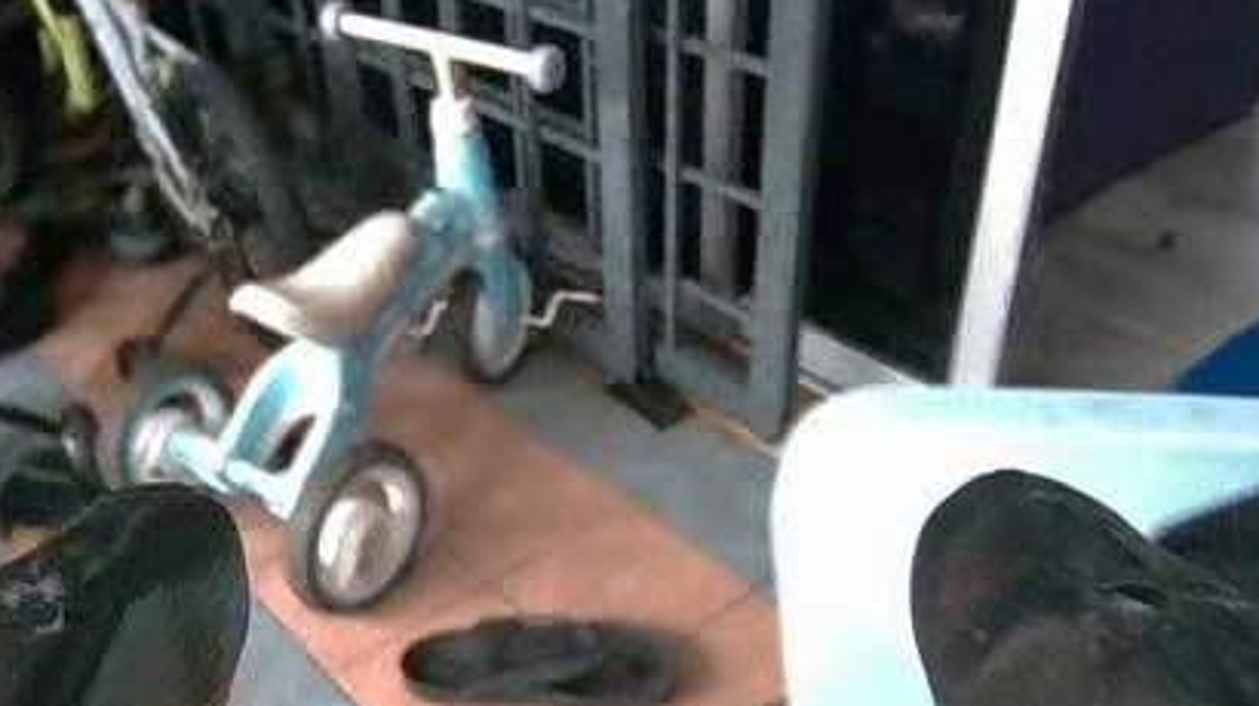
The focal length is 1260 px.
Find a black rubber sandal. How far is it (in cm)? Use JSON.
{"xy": [498, 664], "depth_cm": 107.7}
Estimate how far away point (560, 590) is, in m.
1.154
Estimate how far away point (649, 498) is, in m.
1.228
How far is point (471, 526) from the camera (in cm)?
123.7
